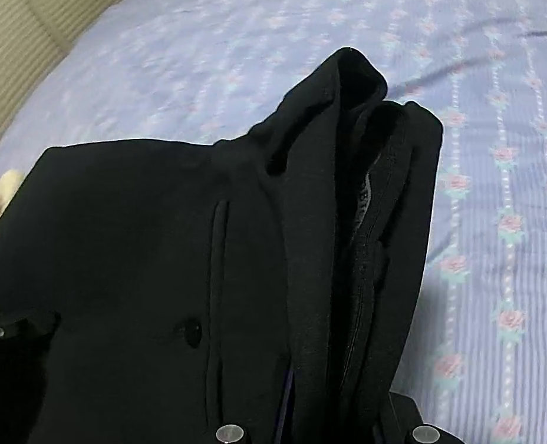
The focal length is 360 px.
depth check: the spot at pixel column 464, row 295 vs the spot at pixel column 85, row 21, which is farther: The spot at pixel column 85, row 21, it's more distant.
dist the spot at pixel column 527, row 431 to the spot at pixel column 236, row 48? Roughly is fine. It's about 61 centimeters.
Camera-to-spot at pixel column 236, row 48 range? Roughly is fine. Its depth is about 54 centimeters.
